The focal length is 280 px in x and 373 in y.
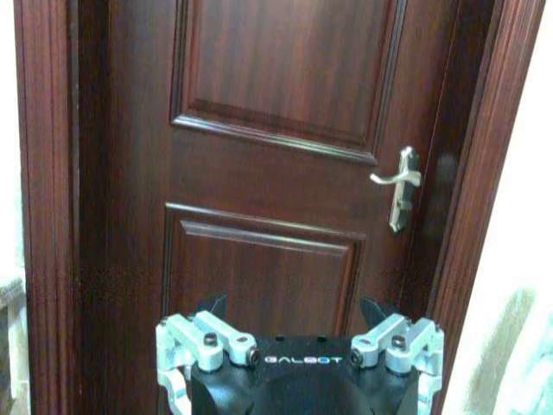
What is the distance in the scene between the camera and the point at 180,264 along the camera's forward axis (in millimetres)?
584

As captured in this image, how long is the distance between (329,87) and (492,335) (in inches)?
20.06

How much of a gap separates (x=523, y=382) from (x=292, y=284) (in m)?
0.528

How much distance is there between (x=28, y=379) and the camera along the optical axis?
493 mm

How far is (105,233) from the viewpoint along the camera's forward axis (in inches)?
21.42

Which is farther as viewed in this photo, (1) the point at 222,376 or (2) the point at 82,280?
(2) the point at 82,280

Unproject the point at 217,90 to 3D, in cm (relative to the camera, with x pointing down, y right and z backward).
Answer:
(-17.3, -11.7, -53.4)

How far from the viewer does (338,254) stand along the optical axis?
0.619m

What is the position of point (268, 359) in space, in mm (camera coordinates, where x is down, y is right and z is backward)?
(50, -5, -127)

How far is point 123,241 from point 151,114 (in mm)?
197

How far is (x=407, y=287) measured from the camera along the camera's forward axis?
24.52 inches

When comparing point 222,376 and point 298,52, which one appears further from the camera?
point 298,52

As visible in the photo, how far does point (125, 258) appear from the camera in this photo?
1.856ft

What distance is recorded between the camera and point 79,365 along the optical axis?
1.648 ft

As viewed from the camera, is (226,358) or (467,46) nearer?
(226,358)

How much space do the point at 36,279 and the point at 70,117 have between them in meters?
0.206

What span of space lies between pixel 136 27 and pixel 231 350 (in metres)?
0.525

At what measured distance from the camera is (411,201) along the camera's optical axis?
60.4cm

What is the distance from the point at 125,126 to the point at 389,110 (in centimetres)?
51.7

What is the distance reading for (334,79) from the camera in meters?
0.554

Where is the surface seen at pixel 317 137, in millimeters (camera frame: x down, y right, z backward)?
(-114, 78, -571)

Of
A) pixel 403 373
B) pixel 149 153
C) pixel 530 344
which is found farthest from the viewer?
pixel 530 344

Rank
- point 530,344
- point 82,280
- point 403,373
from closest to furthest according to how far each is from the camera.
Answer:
point 403,373 < point 82,280 < point 530,344
